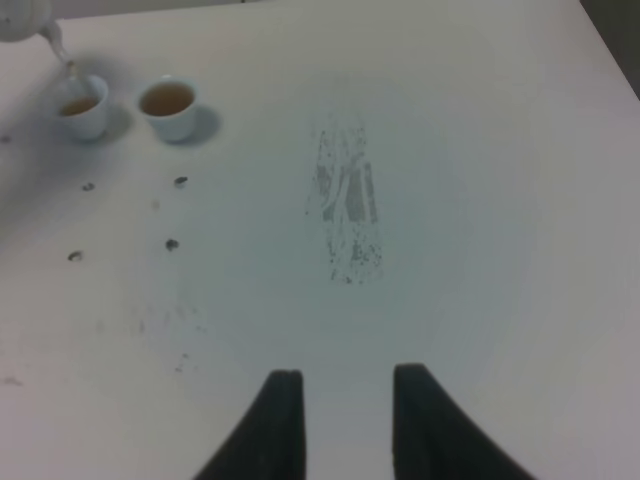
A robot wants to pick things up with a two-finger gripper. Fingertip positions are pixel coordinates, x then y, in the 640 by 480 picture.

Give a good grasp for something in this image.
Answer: [[131, 133], [216, 112]]

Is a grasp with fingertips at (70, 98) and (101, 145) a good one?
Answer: Yes

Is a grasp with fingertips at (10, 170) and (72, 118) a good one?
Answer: No

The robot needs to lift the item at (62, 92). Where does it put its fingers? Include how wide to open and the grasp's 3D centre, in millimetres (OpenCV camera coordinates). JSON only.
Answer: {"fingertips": [[43, 135], [128, 106]], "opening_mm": 75, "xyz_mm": [-203, -108, 534]}

